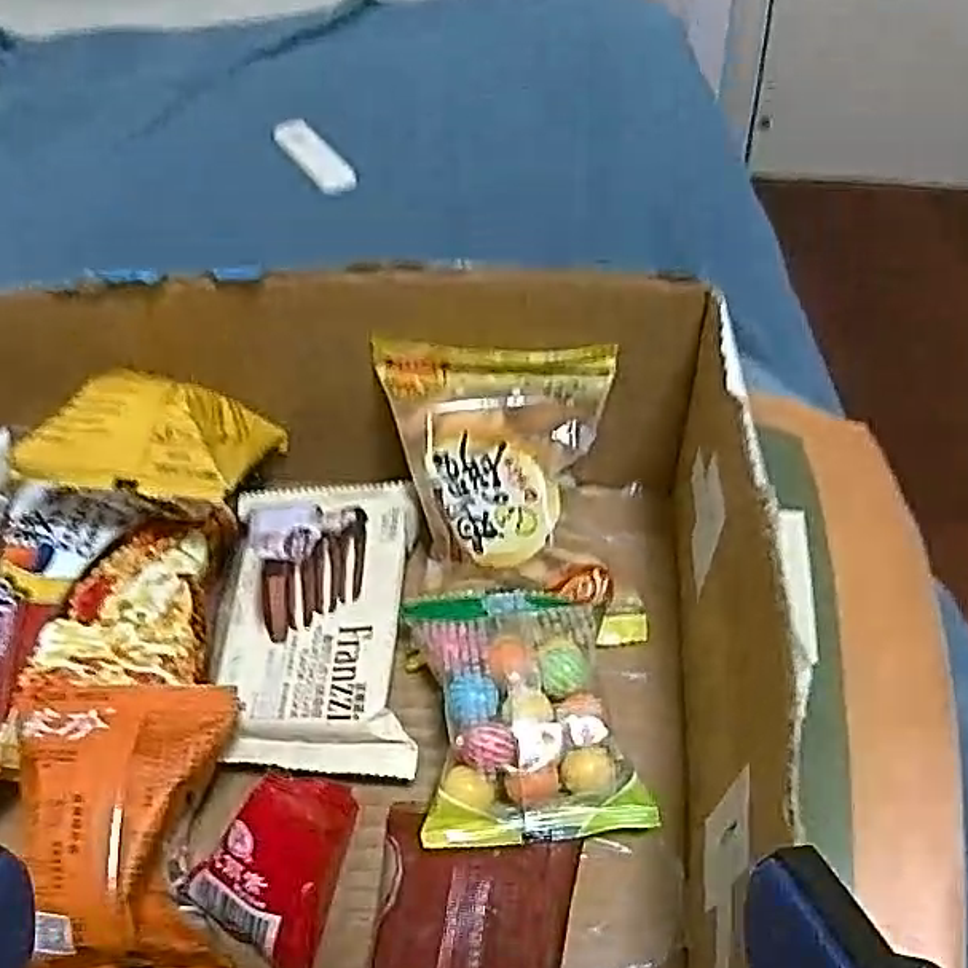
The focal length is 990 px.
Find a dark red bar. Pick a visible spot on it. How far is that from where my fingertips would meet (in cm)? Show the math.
Where the fingertips would meet: pixel (395, 855), depth ≈ 12.9 cm
Dark red bar: pixel (474, 924), depth ≈ 29.1 cm
Ahead = object depth - fingertip depth = 29.1 - 12.9 = 16.2 cm
Right of the fingertips ≈ 2.6 cm
Down from the fingertips ≈ 6.8 cm
Distance = √(ahead² + right² + down²) = √(16.2² + 2.6² + 6.8²) = 17.8 cm
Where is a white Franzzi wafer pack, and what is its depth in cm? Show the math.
Position in the image: (322, 629)
Opposite edges: (227, 627), (398, 630)
Size in pixels = √((398 - 227)² + (630 - 627)²) = 171 px
Physical size ≈ 6.3 cm
Distance = focal length × physical size / size in pixels = 990 × 6.3 / 171 = 36.5 cm
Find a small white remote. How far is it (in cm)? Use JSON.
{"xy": [318, 153], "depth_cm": 116.8}
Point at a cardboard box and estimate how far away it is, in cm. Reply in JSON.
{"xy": [729, 621], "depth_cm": 29.2}
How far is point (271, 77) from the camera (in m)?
1.28
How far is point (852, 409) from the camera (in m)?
1.46
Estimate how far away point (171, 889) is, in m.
0.30
